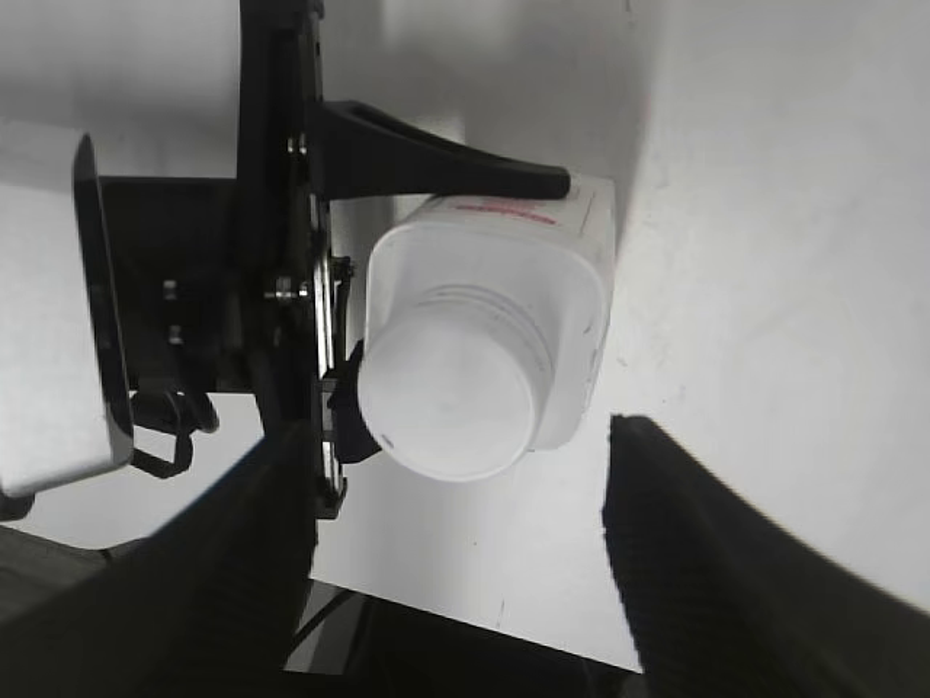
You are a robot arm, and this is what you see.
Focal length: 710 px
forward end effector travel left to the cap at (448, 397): 3.2 centimeters
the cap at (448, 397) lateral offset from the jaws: 0.2 centimeters left
